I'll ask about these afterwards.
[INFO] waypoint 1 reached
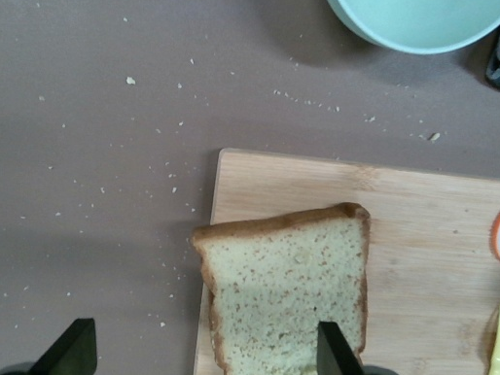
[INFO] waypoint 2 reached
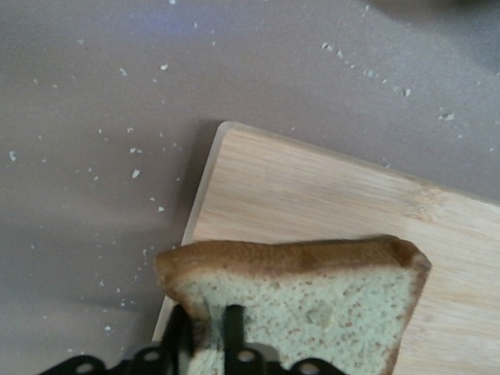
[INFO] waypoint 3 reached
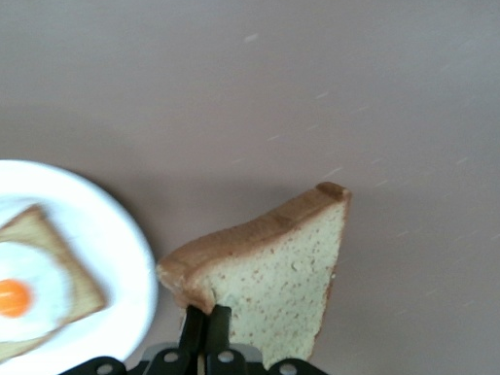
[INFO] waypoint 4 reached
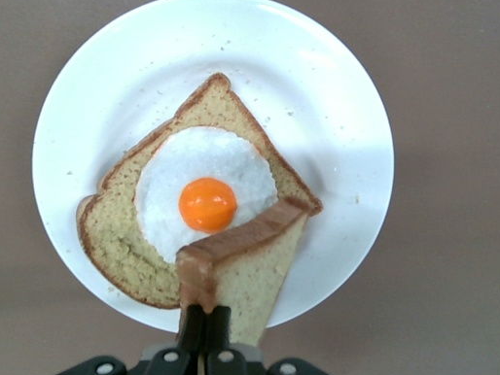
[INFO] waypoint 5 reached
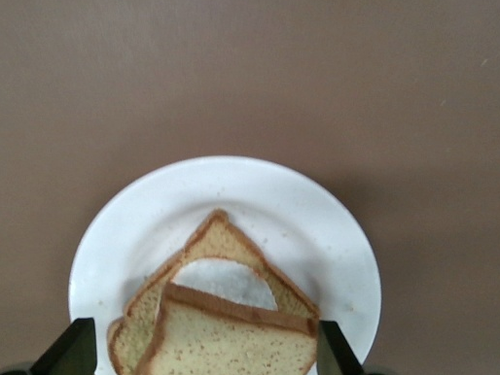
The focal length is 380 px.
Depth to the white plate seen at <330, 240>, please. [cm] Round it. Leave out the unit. 27
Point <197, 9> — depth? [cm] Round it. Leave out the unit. 26
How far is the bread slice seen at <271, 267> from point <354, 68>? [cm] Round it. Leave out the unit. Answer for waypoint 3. 24
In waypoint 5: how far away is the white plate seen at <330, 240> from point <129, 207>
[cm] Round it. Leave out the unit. 14
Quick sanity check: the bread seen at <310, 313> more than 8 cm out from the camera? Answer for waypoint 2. Yep
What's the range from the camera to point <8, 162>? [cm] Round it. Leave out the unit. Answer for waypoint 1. 24
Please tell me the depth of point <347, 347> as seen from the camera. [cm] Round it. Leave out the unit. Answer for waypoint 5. 13
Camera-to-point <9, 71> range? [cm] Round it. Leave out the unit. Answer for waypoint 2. 13
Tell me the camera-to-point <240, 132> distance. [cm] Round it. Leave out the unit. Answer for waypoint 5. 28
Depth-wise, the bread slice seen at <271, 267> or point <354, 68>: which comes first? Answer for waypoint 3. bread slice seen at <271, 267>
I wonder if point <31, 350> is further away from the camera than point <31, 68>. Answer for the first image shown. Yep
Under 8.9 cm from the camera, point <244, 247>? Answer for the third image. Nope
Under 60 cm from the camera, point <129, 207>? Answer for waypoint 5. Yep
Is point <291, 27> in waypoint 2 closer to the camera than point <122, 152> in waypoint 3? Yep
